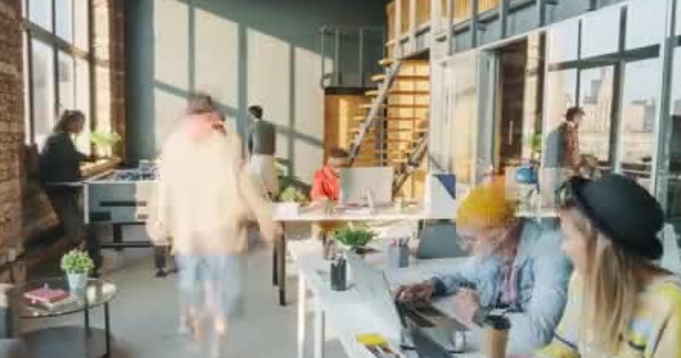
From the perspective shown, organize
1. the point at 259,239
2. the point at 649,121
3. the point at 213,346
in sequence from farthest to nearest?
the point at 259,239, the point at 649,121, the point at 213,346

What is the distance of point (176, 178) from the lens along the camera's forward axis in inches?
151

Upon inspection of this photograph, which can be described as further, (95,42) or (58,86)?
(95,42)

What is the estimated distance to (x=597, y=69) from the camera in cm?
750

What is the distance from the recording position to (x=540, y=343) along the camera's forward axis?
2.08 meters

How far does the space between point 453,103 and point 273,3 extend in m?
4.76

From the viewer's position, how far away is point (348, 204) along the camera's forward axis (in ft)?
17.5

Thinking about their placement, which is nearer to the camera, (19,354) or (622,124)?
(19,354)

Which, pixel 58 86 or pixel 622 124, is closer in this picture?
pixel 622 124

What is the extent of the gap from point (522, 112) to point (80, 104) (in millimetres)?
6545

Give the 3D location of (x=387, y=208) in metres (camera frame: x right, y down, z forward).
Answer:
(0.41, 0.26, 5.23)

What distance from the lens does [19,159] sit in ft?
18.2

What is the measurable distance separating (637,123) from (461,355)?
5.12 metres

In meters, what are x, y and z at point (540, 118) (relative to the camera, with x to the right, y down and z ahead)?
(2.88, -0.87, 8.65)

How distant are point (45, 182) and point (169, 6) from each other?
5.16 meters

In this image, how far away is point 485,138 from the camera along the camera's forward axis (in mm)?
6596

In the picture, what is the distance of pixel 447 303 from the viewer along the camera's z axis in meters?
2.62

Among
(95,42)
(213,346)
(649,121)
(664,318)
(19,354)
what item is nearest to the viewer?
(664,318)

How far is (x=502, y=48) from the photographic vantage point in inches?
245

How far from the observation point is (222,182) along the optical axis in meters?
3.79

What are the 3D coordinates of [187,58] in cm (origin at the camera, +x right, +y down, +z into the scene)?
(-258, -203, 1060)

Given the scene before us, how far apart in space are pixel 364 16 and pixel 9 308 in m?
8.82

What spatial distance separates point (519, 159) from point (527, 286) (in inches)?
243
